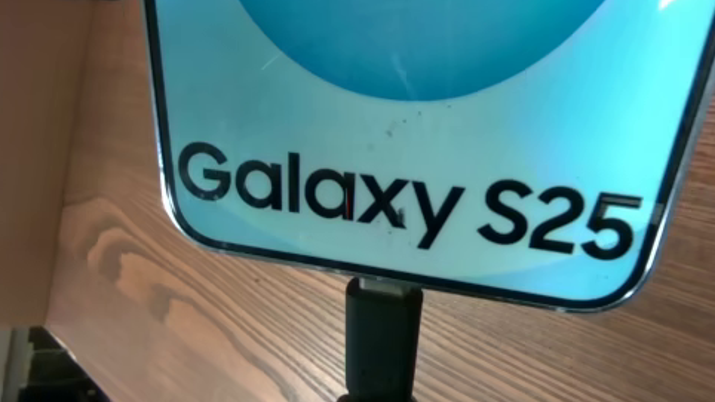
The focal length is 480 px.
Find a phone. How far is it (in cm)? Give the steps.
Pixel: (427, 128)
Opposite edges: (159, 143), (693, 143)
Apparent span = 693 - 159 = 534 px
Physical span ≈ 6.5 cm
Depth = focal length · physical span / apparent span = 480 · 6.5 / 534 = 5.8 cm
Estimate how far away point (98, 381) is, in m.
0.625
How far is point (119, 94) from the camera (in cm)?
61.4
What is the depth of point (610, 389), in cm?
26.5
